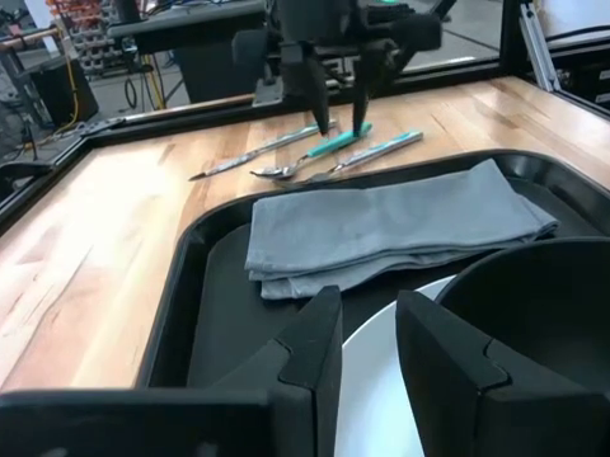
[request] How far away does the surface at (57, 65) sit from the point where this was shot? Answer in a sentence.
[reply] I'd estimate 361.5 centimeters.
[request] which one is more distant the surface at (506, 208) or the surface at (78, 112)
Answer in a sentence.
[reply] The surface at (78, 112) is deeper.
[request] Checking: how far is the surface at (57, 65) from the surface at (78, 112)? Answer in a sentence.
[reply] My estimate is 41.3 centimeters.
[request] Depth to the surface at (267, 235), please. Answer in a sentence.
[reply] It's 35.0 centimeters away.
